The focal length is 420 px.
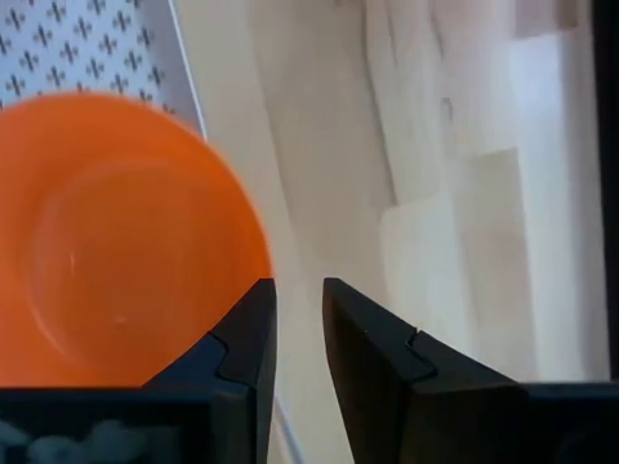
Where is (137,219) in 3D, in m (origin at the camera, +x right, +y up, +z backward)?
(-0.072, 0.005, -0.169)

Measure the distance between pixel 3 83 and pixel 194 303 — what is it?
0.391 ft

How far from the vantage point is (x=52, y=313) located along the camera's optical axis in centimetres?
16.7

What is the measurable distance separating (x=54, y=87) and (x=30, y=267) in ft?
0.25

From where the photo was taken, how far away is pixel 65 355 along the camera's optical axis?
169 millimetres

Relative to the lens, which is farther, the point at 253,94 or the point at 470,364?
the point at 253,94

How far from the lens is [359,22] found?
200 millimetres

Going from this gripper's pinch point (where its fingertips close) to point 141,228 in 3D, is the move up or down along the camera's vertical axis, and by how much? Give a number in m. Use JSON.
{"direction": "up", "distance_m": 0.020}

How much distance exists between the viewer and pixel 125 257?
0.17 m

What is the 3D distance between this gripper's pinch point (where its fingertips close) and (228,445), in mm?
67

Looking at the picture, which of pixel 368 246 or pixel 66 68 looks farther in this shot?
pixel 368 246

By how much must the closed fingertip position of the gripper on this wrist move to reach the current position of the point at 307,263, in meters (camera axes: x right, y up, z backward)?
(-0.001, 0.002, -0.102)

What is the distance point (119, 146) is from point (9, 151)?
1.42 inches

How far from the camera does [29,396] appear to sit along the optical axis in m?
0.03

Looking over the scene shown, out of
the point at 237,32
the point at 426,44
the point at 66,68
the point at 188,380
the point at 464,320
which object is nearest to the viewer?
the point at 188,380

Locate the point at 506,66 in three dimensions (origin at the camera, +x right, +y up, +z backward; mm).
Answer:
(101, 86, -227)

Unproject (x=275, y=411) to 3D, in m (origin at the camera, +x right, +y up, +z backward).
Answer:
(-0.018, -0.094, -0.220)

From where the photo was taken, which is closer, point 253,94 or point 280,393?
point 253,94

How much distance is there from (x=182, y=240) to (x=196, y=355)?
11.5 cm

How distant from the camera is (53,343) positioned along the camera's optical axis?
0.546ft

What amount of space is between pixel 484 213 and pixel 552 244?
0.167 ft

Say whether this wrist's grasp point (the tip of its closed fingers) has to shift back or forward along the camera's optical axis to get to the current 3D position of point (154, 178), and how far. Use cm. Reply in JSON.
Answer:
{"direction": "forward", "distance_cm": 5.5}

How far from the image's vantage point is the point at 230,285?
17.3 cm

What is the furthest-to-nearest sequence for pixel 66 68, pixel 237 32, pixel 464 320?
pixel 464 320
pixel 237 32
pixel 66 68

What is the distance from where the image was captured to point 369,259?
22.1 centimetres

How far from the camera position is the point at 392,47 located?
20.7cm
